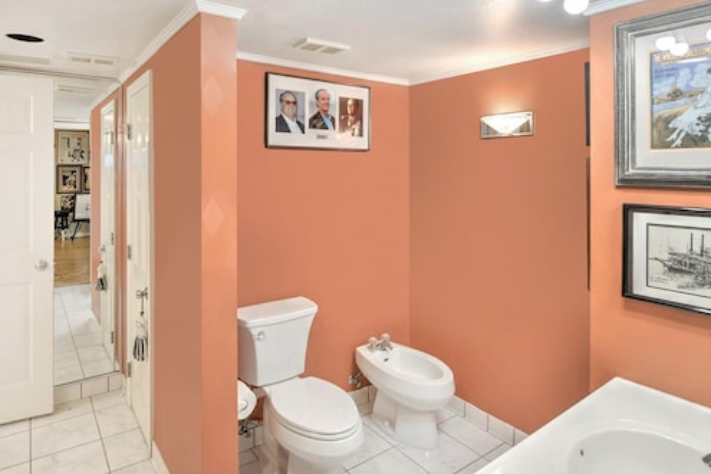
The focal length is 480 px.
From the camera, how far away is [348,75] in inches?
113

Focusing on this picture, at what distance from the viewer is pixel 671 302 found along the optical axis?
5.76ft

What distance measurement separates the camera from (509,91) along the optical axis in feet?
8.71

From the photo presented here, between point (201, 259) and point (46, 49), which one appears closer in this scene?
point (201, 259)

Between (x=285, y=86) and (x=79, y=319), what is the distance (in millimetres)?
2028

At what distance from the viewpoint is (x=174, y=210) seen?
1987 millimetres

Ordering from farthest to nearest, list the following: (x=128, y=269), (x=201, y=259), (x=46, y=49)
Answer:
(x=128, y=269), (x=46, y=49), (x=201, y=259)

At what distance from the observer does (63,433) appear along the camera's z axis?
2665mm

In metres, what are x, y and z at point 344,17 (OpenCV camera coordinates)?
(-0.05, -0.88, 1.92)

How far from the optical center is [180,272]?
1.97 metres

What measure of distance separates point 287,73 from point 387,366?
1761mm

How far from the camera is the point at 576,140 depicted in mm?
2390

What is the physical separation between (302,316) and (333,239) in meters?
0.60

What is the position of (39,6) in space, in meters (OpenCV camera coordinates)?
(-1.18, -0.86, 1.70)

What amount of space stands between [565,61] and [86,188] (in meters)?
2.88

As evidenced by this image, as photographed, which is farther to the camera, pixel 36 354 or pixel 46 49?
pixel 36 354

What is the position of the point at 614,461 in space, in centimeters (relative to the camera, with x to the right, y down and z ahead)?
(81, 71, 156)

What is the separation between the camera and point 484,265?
2842mm

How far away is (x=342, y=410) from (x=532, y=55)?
6.63 feet

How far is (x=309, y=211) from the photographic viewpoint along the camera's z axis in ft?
9.21

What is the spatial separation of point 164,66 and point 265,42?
49 cm

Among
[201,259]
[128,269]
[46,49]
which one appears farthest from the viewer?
[128,269]

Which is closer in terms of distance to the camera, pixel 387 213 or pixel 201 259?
pixel 201 259
